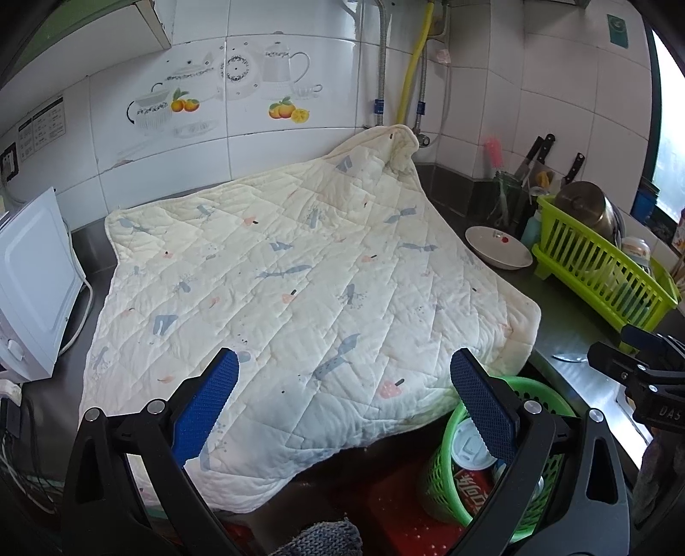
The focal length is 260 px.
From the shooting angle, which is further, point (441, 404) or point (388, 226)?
point (388, 226)

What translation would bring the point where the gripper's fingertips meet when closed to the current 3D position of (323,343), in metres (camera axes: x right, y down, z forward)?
(-0.029, 0.056, 0.218)

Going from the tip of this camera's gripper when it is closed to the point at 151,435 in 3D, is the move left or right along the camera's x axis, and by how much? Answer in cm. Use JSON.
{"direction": "left", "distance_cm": 5.3}

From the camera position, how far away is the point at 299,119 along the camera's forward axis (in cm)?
54.7

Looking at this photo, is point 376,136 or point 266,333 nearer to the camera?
point 266,333

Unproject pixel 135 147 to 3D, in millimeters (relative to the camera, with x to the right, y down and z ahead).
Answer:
(-455, -280, 384)

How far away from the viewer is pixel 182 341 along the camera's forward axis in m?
0.324

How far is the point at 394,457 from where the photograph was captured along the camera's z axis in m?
0.457

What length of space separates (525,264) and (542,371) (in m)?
0.271

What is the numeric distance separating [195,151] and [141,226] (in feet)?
0.686

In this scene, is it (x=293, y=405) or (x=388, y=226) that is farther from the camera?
(x=388, y=226)

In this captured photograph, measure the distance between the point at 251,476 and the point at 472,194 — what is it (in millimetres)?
836

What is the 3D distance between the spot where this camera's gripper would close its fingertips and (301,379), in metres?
0.199

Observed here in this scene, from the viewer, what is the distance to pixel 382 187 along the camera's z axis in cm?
61.7

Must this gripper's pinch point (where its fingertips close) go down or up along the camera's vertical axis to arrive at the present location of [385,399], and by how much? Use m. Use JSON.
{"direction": "down", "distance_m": 0.113}

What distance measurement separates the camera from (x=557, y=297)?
45.6 cm

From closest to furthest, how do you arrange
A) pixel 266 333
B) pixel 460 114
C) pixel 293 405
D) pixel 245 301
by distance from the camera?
pixel 293 405 → pixel 266 333 → pixel 245 301 → pixel 460 114

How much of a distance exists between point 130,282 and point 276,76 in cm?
54.5

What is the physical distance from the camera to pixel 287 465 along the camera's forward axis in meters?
0.245

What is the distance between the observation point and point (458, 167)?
736 mm

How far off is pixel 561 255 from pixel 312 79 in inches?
27.63

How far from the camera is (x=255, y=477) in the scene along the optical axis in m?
0.222

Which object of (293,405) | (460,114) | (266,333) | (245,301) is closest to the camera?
(293,405)

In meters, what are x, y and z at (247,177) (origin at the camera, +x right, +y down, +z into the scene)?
(-0.219, -0.222, 0.536)

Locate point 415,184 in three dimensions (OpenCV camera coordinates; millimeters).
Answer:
(179, -234, 631)

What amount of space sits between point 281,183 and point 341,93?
27.9 centimetres

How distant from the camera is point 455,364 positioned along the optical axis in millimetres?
104
